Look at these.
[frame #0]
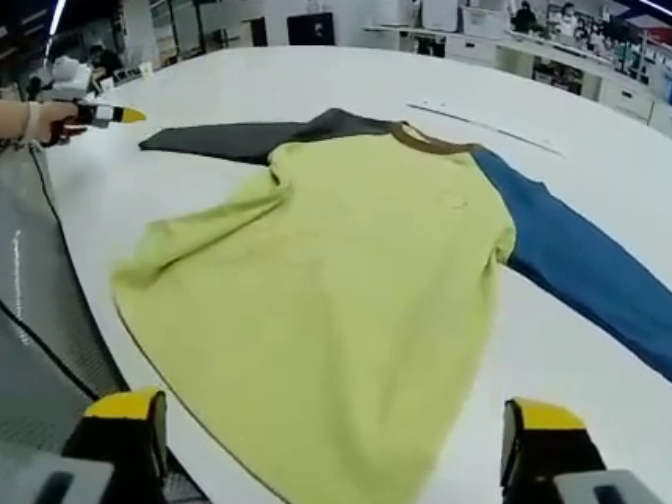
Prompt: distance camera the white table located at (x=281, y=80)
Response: 76.2 centimeters

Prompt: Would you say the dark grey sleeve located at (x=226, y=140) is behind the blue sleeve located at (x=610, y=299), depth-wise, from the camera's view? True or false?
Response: true

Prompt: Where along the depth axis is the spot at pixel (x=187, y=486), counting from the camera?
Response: 14.0 centimeters

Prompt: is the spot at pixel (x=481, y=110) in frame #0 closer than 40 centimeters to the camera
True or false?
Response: false

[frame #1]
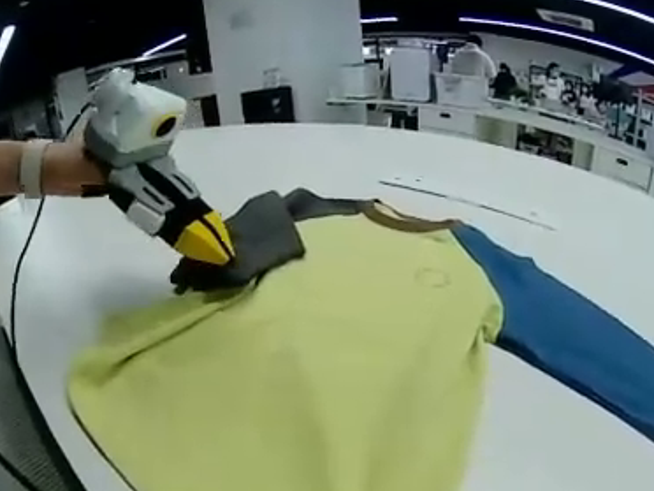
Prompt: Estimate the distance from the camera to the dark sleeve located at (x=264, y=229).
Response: 41.8 centimeters

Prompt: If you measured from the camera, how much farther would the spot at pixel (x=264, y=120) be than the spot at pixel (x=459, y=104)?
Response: 54.2 centimeters

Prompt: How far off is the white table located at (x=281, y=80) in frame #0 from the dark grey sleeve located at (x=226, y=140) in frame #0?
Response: 39.7 centimeters

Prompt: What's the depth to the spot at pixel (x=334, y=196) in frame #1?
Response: 56.5 centimeters

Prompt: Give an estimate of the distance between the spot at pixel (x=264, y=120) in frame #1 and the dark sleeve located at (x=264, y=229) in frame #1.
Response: 259.2 centimeters

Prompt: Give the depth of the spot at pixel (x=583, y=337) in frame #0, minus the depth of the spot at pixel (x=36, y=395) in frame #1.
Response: -3.4 centimeters

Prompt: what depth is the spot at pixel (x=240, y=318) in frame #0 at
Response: 22.3 centimeters

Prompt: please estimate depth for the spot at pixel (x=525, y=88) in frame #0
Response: 70.6 centimeters

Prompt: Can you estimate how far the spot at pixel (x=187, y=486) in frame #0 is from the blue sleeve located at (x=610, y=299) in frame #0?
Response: 33.4 centimeters

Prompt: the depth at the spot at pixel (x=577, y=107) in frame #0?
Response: 62.2 centimeters

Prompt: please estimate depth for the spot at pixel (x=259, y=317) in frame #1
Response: 29.3 centimeters

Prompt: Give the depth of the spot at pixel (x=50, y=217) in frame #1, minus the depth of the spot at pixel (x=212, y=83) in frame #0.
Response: -11.9 centimeters

